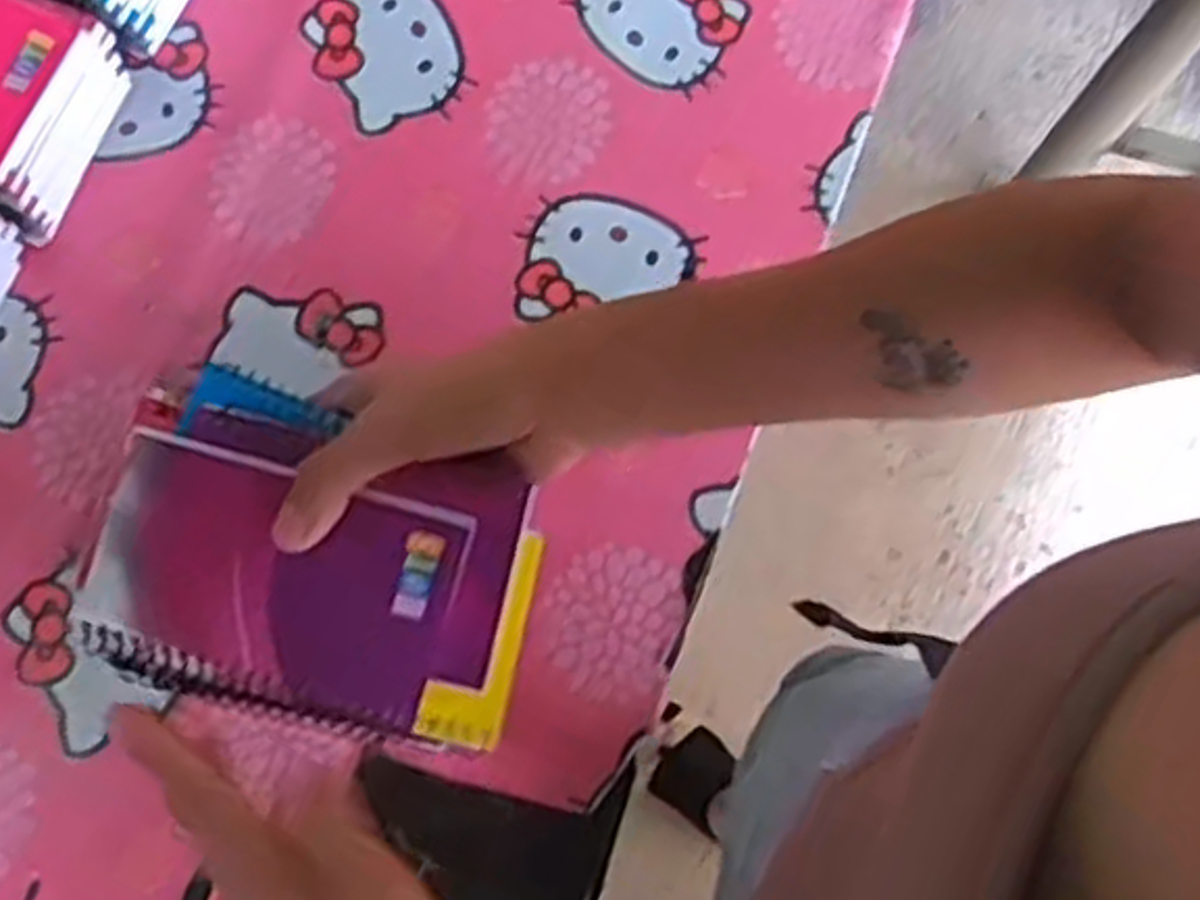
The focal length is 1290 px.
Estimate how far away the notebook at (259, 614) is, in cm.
47.9
